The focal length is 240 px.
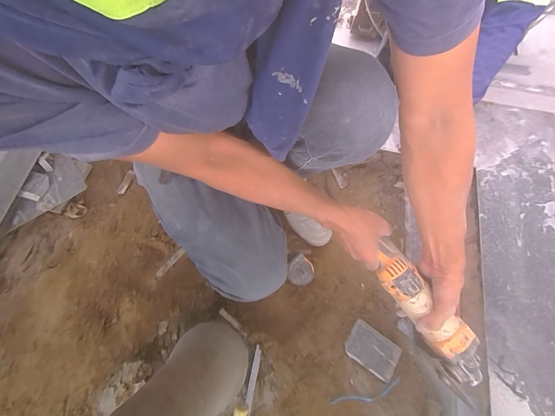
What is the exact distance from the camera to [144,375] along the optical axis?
1.707ft

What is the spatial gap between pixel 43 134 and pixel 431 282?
0.544 meters

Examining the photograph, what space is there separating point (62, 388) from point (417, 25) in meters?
0.877

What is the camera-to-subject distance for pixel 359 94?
0.238 metres

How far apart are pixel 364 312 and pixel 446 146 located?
482 mm

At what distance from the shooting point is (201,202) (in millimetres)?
376

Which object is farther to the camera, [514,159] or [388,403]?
[514,159]

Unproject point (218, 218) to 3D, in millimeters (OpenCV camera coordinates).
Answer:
(-92, 16, 380)

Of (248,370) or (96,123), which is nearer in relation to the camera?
(96,123)

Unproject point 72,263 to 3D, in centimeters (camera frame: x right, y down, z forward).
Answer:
(-54.0, 14.7, 64.3)

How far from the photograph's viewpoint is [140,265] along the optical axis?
662 millimetres

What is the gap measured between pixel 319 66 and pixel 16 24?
6.28 inches

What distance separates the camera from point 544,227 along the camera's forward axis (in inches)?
23.74

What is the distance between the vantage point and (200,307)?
1.969 ft

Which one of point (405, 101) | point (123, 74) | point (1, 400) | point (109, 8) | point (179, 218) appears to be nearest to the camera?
point (109, 8)

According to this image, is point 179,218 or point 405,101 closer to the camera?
point 405,101

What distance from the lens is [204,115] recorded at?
0.202 metres

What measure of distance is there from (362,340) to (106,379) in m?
0.584

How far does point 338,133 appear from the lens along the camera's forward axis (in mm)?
261

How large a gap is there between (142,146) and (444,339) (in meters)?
0.537

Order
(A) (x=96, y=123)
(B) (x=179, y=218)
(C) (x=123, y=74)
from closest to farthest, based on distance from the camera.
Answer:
1. (C) (x=123, y=74)
2. (A) (x=96, y=123)
3. (B) (x=179, y=218)

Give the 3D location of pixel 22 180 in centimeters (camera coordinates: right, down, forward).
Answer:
(-66.5, -7.2, 63.5)

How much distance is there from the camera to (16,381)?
563 mm
